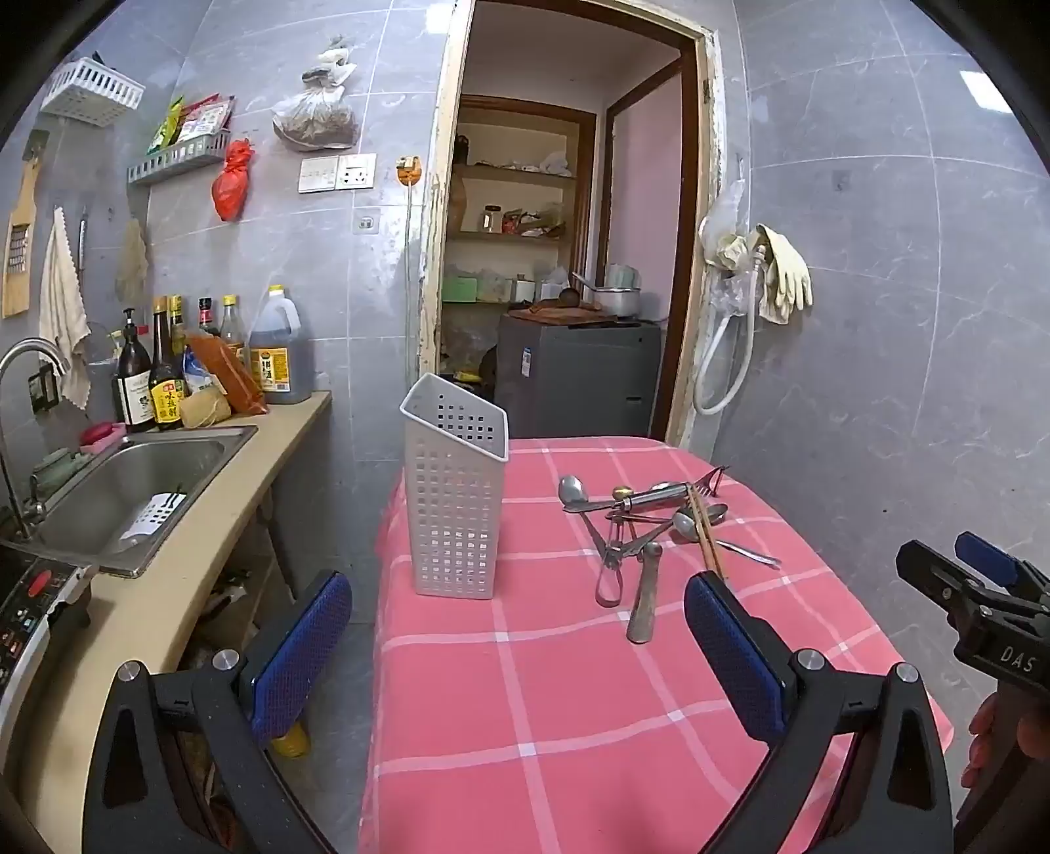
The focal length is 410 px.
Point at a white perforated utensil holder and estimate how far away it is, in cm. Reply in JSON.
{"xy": [453, 490], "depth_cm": 28.7}
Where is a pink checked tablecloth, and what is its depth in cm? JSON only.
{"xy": [558, 689], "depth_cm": 24.5}
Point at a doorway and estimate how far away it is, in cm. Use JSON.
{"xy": [564, 262], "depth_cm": 206.9}
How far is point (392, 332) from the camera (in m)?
0.828
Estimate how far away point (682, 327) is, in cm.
103.6
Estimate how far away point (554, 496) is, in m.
0.508
